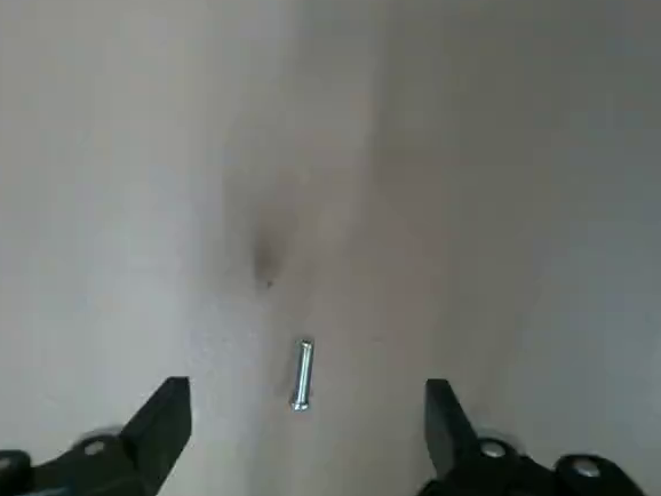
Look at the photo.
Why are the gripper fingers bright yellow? The gripper fingers are black, not yellow.
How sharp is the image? Somewhat soft and grainy.
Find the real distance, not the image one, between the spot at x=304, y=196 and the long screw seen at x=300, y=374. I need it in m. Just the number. 0.086
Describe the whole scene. A small, shiny metal rod-like piece, like a screw or pin, lies on a plain pale surface. Two black gripper fingers reach in from the bottom left and bottom right corners. The surface has soft shadows and a dark smudge, and is otherwise mostly bare.
